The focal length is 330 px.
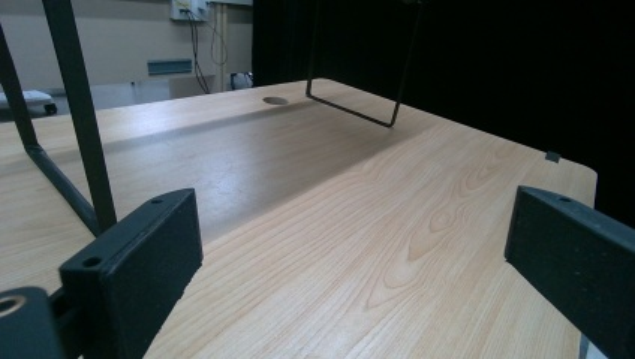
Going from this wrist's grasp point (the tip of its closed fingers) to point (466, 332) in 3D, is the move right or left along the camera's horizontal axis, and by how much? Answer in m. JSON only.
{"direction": "right", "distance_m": 0.112}

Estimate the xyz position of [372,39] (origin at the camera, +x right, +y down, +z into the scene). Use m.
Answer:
(0.219, -0.569, 1.310)

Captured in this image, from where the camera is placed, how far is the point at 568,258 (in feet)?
0.27

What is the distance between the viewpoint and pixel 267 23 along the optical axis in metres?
1.62

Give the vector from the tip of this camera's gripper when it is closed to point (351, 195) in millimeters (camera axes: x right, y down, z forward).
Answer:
(35, 12, 323)

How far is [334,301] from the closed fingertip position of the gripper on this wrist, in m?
0.19

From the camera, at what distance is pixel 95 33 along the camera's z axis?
1395 mm

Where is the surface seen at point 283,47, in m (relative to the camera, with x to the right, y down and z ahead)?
(-0.168, -0.657, 1.601)

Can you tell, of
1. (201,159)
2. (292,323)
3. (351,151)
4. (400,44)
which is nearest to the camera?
(292,323)

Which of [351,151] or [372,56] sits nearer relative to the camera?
[351,151]

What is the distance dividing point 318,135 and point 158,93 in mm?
1731

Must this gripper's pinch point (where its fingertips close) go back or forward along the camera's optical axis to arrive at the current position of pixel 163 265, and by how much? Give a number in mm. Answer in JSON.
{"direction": "back", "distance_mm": 41}

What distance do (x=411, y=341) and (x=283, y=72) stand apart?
61.80 inches

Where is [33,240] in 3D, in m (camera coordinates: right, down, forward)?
(-0.255, 0.054, 0.290)

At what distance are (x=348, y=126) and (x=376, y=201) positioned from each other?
287 mm

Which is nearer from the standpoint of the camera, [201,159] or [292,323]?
[292,323]

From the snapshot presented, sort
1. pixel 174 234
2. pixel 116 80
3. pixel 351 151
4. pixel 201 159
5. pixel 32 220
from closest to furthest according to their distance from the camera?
1. pixel 174 234
2. pixel 32 220
3. pixel 201 159
4. pixel 351 151
5. pixel 116 80

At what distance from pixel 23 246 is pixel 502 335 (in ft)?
1.36

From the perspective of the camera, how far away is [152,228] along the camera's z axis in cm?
6.9

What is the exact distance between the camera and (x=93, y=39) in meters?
1.40

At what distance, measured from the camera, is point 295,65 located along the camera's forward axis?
159.1 cm

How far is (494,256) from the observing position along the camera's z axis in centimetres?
35.9

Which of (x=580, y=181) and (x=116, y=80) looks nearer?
(x=580, y=181)

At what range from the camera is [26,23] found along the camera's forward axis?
123.8cm

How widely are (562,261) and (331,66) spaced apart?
58.73 inches

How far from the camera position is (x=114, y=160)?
1.423 ft

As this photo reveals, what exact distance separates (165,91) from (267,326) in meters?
2.06
